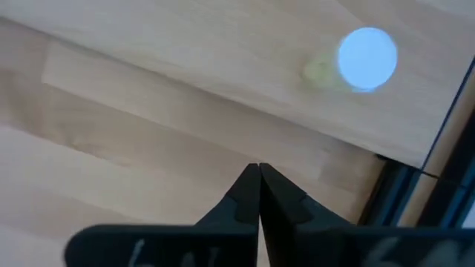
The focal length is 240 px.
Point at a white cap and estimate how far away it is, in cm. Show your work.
Position in the image: (367, 53)
Opposite edges: (342, 77), (391, 40)
Apparent size = √((391 - 342)² + (77 - 40)²) = 61 px
True size ≈ 2.4 cm
Distance from the camera = focal length × true size / apparent size = 240 × 2.4 / 61 = 9.4 cm
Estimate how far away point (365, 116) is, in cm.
16.8
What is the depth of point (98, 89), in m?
0.21
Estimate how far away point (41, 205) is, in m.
0.22
